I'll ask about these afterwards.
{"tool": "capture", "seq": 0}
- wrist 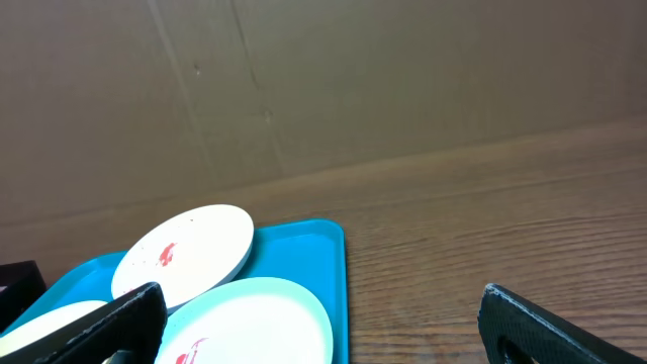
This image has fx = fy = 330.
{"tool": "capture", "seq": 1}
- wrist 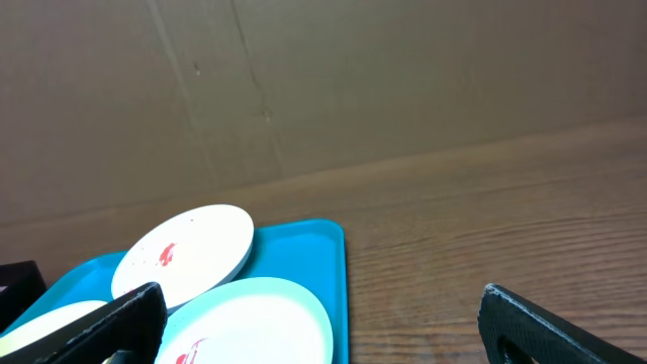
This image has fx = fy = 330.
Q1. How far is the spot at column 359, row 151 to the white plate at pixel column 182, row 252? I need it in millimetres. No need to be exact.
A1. 342 mm

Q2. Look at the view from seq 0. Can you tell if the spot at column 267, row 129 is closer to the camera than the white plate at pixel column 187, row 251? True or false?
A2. False

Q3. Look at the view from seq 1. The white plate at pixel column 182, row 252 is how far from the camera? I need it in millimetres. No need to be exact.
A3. 457 mm

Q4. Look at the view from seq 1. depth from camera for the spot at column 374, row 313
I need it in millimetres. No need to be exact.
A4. 310 mm

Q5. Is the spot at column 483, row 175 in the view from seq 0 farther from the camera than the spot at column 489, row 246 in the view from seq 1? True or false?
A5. True

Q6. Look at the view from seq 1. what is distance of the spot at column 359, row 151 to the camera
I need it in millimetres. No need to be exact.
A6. 610 mm

